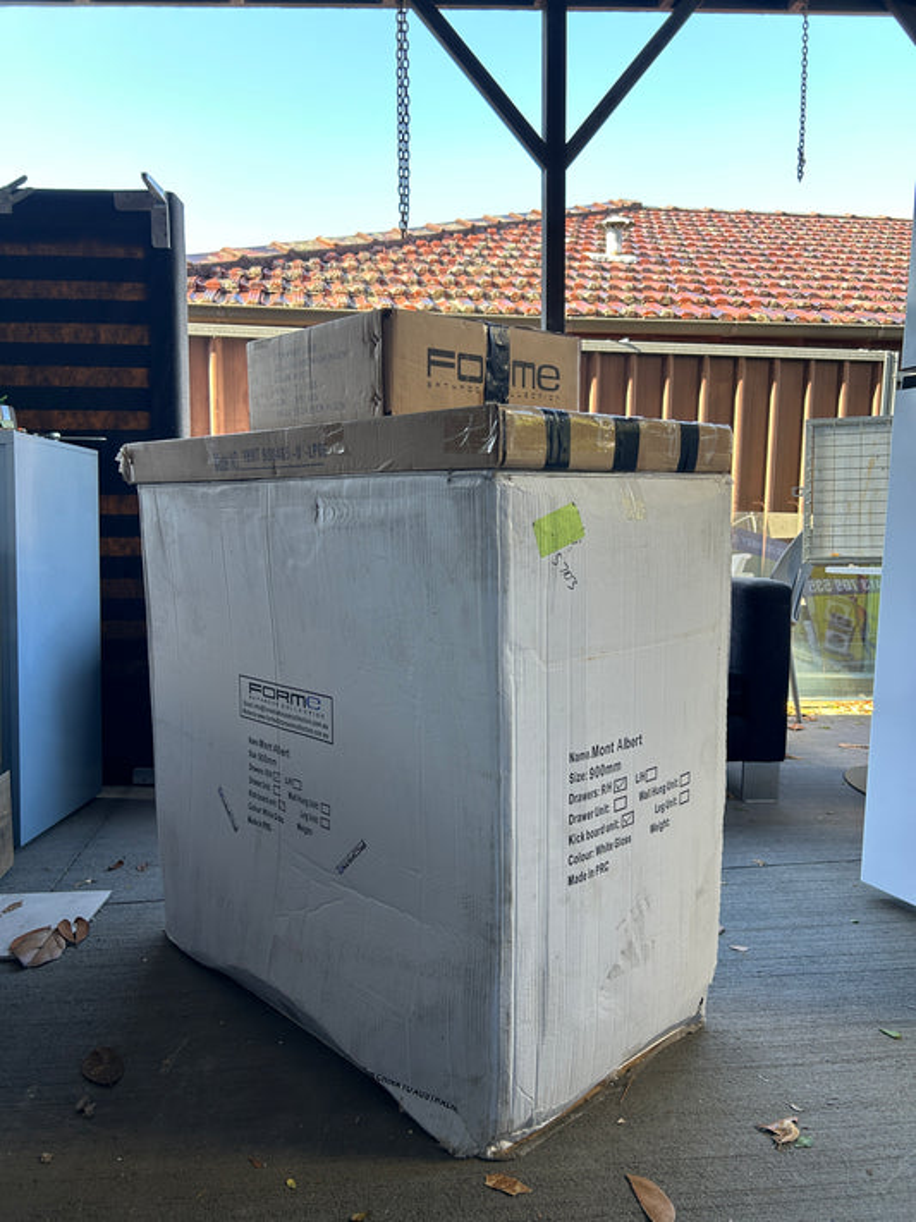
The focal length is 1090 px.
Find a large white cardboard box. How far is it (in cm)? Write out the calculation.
Position in the image: (449, 770)
Opposite edges: (356, 476), (557, 1111)
Apparent size = √((557 - 356)² + (1111 - 476)²) = 666 px
Actual size ≈ 91.9 cm
Depth = focal length · actual size / apparent size = 1090 · 91.9 / 666 = 150.4 cm
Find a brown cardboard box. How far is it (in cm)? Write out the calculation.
Position in the image: (440, 446)
Opposite edges: (121, 456), (729, 435)
Apparent size = √((729 - 121)² + (456 - 435)²) = 608 px
Actual size ≈ 80.5 cm
Depth = focal length · actual size / apparent size = 1090 · 80.5 / 608 = 144.3 cm
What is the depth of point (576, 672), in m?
1.410
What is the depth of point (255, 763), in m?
1.717
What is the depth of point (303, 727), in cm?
160.9
